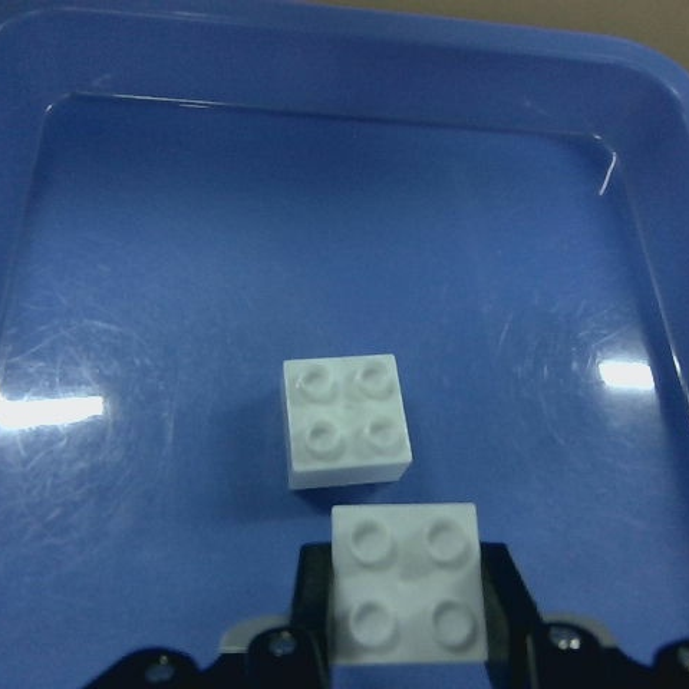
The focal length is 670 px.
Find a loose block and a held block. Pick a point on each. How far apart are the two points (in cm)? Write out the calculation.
Loose block: pixel (348, 419), depth ≈ 18.0 cm
Held block: pixel (405, 582), depth ≈ 14.0 cm
Offset in the image plane ≈ 3.2 cm
Depth offset = 18.0 − 14.0 = 4.0 cm
Total distance = √(offset in the image plane² + depth offset²) = √(3.2² + 4.0²) = 5.1 cm
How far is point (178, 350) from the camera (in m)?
0.20
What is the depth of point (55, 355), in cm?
19.7
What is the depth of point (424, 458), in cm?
20.0
